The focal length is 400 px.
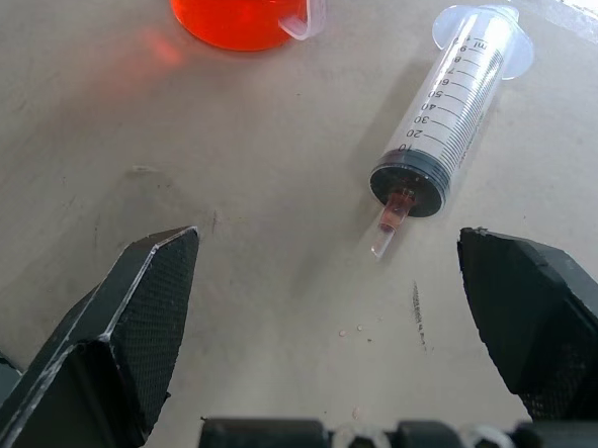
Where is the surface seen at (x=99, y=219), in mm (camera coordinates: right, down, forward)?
(-82, -2, 159)

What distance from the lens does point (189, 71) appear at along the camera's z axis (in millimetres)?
204

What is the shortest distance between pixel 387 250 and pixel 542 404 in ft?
0.348

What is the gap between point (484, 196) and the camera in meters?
0.189

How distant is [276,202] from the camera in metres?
0.176

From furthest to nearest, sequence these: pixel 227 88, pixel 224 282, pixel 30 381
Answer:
pixel 227 88 → pixel 224 282 → pixel 30 381

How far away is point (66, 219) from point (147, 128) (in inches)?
2.18

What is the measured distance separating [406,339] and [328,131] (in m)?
0.104

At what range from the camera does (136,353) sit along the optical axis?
0.064 meters

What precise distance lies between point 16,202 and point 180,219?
0.067 m

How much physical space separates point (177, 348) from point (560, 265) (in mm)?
75

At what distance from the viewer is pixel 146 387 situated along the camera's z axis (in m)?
0.066

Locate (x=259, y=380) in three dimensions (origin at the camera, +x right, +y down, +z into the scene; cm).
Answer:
(-1.4, 5.6, 14.0)

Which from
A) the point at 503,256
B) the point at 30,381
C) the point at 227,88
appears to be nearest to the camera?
the point at 30,381

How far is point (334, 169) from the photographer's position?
0.621 ft

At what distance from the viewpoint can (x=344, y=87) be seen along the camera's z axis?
21.2 cm

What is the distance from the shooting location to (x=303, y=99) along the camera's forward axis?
205 mm

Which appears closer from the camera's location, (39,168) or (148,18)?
(39,168)

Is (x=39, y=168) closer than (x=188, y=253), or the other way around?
(x=188, y=253)

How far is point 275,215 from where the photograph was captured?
173mm

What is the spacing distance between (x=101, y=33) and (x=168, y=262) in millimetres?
183

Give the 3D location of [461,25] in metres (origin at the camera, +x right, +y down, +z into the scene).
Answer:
(0.090, -0.110, 0.221)
